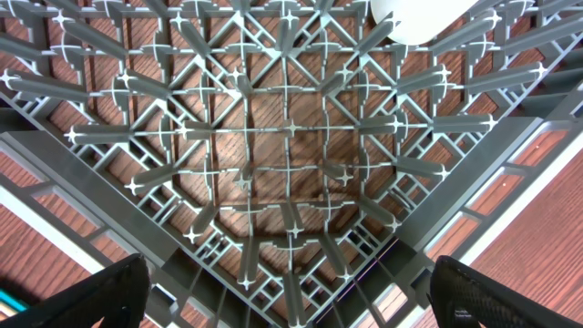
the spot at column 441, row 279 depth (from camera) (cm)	8.9
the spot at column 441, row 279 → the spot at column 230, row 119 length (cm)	23.8
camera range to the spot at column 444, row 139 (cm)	29.3
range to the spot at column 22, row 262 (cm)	29.2
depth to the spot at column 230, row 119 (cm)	28.9
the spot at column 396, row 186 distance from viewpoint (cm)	29.9
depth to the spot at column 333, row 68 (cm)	28.6
